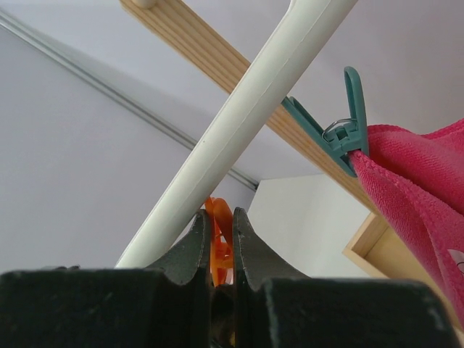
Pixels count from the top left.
<question>In 3D, how far are the fingertips from the bright pink cloth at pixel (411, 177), in cm?</question>
<answer>Approx. 9.1 centimeters</answer>
<question>Does the end teal clip appear on the left or right relative to the tool tip?</question>
<answer>Right</answer>
<question>Please estimate how far the end teal clip lies ahead of the gripper tips along its pointing axis. I need it in cm.</question>
<answer>Approx. 2.4 centimeters</answer>
